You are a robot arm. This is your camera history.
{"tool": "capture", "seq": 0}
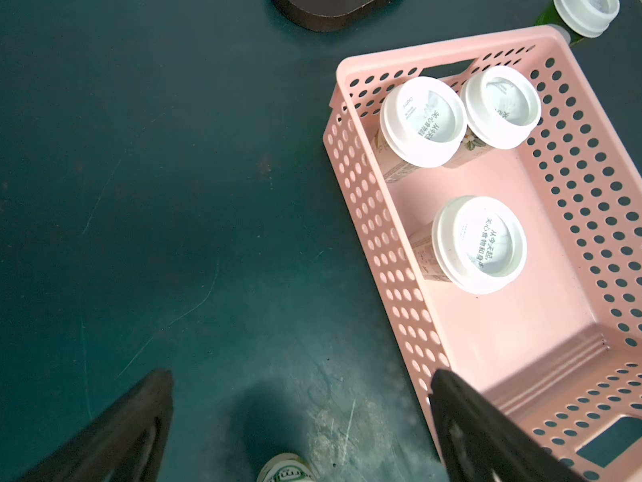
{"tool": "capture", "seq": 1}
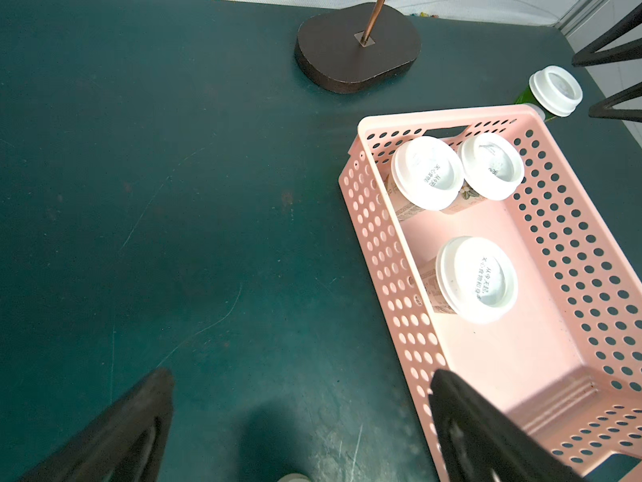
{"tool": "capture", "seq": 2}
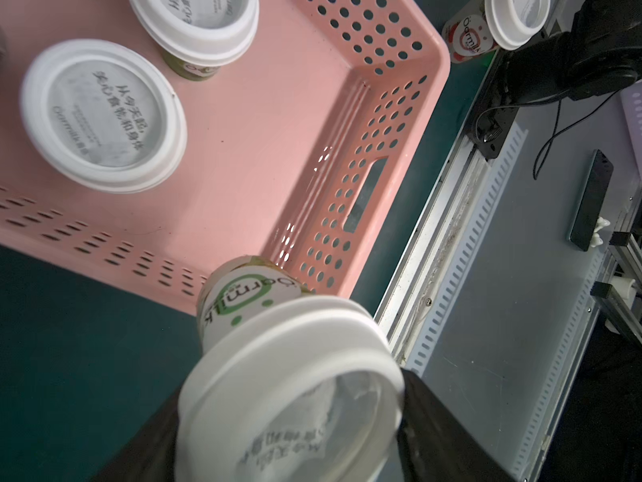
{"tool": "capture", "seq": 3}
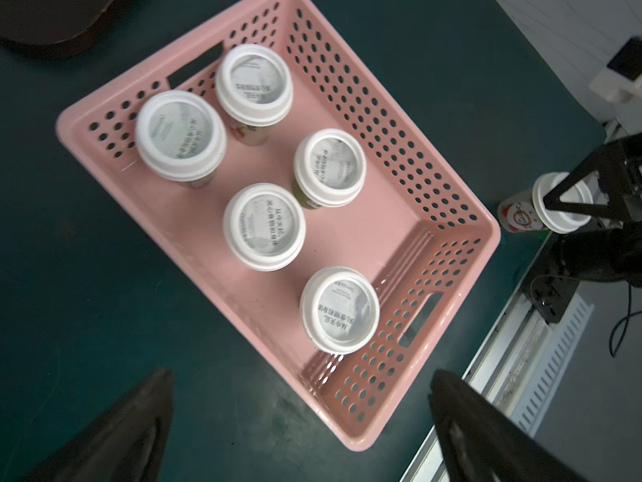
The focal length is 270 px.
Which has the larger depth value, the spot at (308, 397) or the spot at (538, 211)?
I'd go with the spot at (538, 211).
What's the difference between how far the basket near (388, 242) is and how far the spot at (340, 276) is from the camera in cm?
10.7 cm, approximately.
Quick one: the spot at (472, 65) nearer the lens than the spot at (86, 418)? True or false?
false
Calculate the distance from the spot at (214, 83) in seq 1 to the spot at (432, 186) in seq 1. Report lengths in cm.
I'd say 27.4 cm.
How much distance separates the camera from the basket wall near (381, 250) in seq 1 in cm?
Approximately 26.4 cm.
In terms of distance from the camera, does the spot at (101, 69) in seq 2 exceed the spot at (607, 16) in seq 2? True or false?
false
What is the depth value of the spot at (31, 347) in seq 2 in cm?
Approximately 18.1 cm.
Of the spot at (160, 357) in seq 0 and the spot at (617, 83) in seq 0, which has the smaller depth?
Going with the spot at (160, 357) in seq 0.
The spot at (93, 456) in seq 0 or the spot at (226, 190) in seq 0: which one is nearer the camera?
The closer one is the spot at (93, 456) in seq 0.
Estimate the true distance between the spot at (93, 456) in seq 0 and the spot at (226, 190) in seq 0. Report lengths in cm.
It's about 21.1 cm.
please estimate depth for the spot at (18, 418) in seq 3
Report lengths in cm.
I'd say 21.3 cm.
